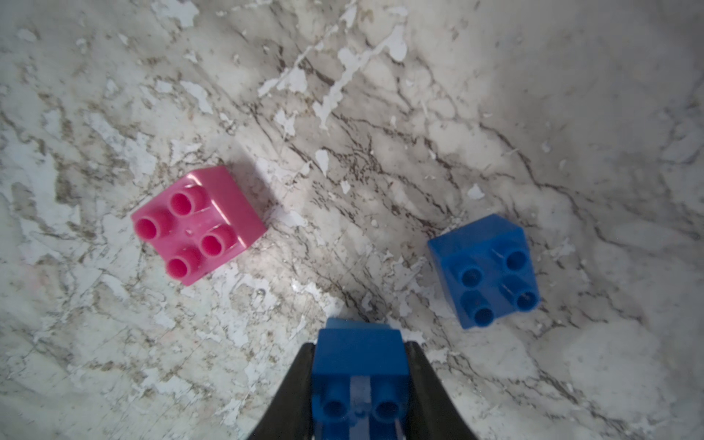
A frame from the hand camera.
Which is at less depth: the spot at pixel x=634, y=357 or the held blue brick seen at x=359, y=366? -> held blue brick seen at x=359, y=366
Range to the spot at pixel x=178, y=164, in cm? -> 10
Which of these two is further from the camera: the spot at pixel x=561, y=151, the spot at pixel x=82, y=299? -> spot at pixel x=82, y=299
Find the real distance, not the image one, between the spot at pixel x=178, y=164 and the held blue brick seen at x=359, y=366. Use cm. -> 10
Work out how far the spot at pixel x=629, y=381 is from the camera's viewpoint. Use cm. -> 13
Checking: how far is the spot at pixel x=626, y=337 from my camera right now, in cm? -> 12
